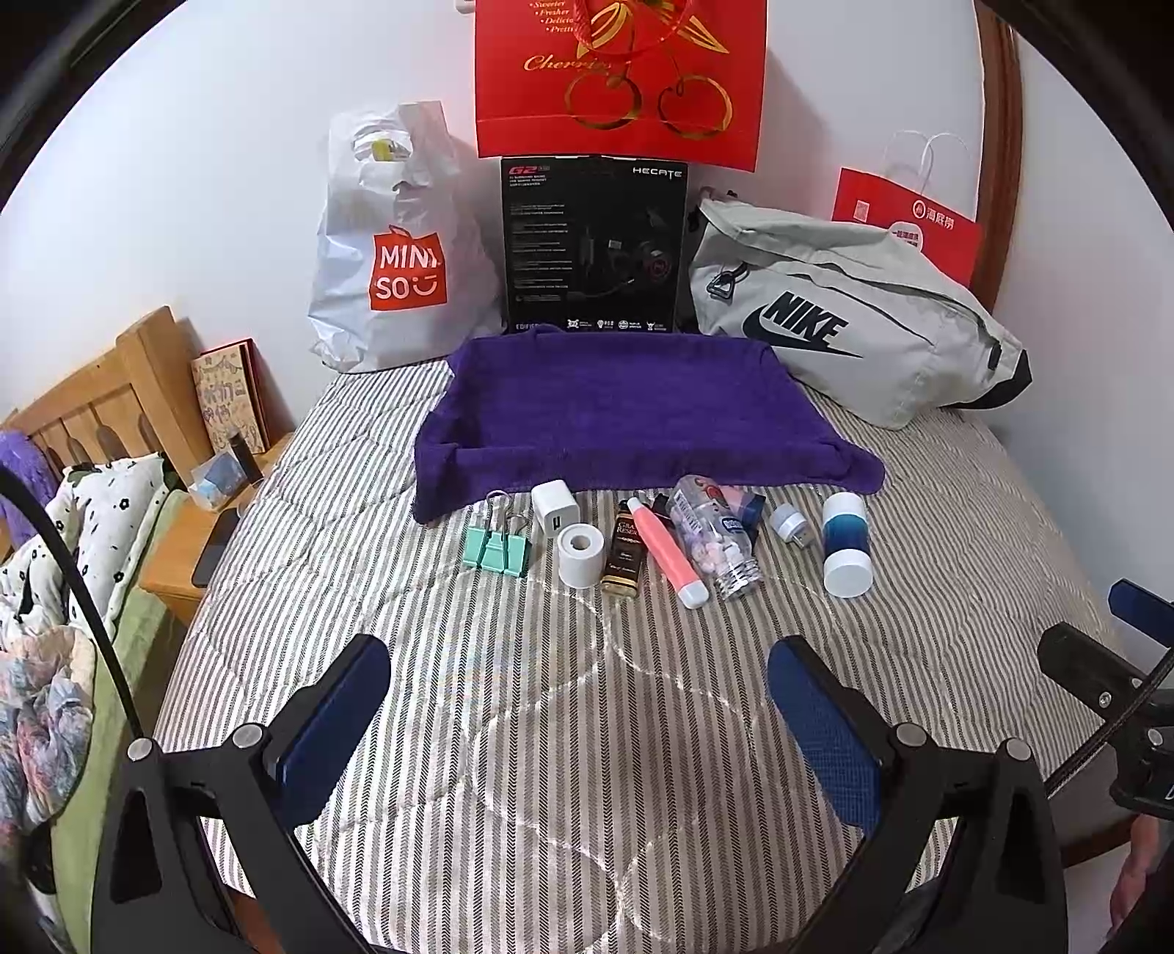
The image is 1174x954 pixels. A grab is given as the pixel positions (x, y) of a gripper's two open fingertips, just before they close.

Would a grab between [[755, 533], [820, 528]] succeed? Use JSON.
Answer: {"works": false, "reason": "slips"}

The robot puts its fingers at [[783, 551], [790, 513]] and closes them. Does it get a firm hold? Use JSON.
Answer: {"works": true}

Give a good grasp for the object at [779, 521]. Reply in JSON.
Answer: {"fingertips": [[768, 549], [807, 514]]}

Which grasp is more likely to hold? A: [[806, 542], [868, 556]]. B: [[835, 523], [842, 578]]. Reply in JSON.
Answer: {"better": "A", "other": "too_narrow"}

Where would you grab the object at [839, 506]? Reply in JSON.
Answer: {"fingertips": [[799, 545], [875, 557]]}

